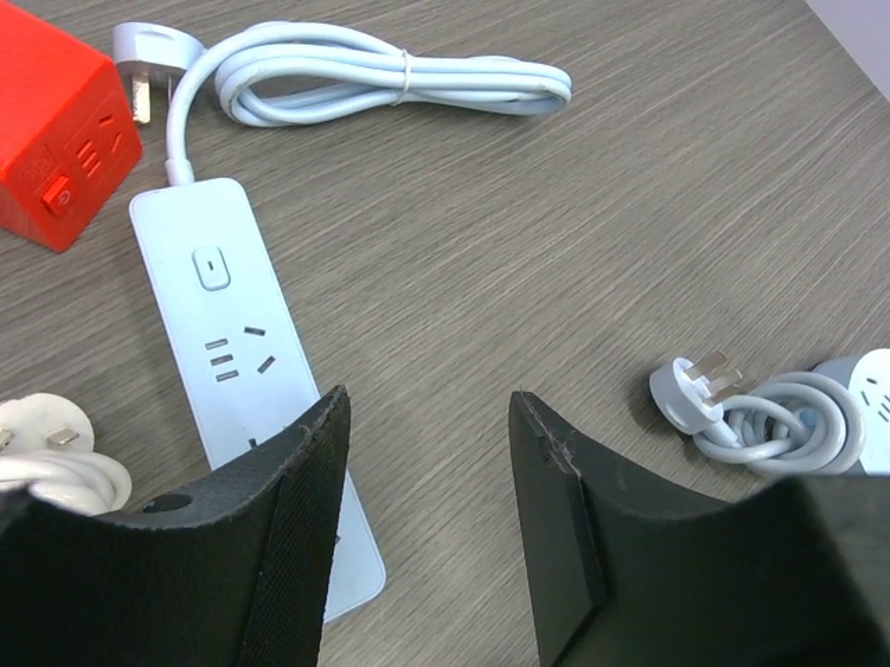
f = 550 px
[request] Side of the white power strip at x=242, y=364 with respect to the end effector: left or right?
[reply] left
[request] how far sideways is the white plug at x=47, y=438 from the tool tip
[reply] left: 12.7cm
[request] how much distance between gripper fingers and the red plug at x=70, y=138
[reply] about 16.3cm
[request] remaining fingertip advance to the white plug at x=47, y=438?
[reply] about 0.7cm
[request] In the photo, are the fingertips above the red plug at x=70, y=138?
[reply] no
